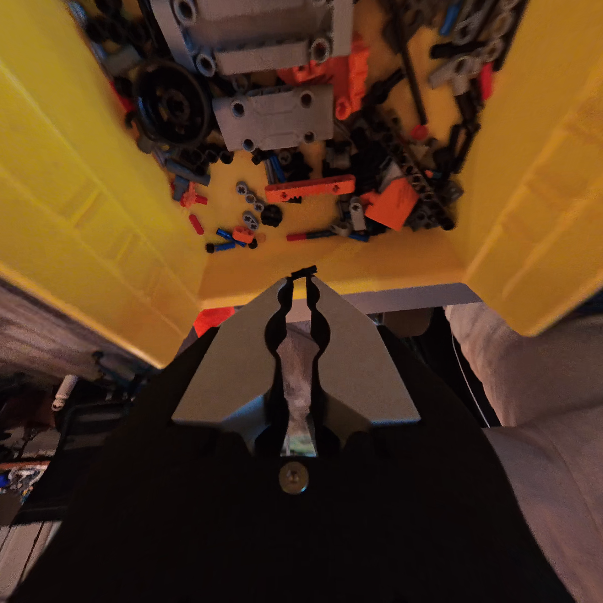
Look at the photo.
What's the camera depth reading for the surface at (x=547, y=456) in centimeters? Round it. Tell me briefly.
Around 26 centimetres.
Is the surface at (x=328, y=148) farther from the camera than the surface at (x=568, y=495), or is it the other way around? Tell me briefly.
The surface at (x=568, y=495) is the more distant one.
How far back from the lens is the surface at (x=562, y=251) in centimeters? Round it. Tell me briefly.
Somewhere near 11 centimetres.
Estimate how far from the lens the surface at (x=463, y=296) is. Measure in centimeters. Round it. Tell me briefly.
About 28 centimetres from the camera.
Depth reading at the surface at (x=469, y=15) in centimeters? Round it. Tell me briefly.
The surface at (x=469, y=15) sits about 10 centimetres away.
